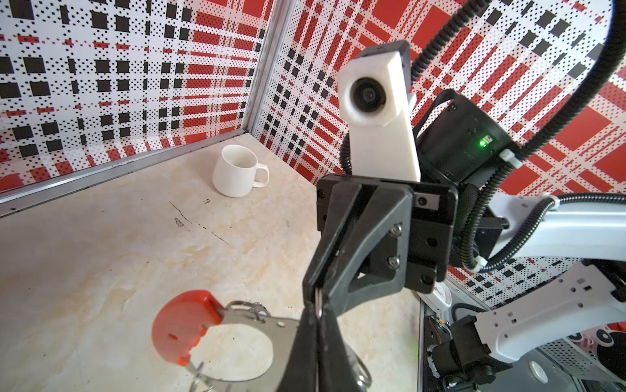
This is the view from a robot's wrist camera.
Input: If the image is turned a quarter turn counterclockwise, does the red segment located at (x=522, y=177) end up higher or lower than the white mug located at (x=229, y=184)? Format: JSON
Output: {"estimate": "higher"}
Input: To move the view from the white mug located at (x=229, y=184) over to the red segment located at (x=522, y=177), should the frame pan right or left? Format: JSON
Output: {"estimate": "right"}
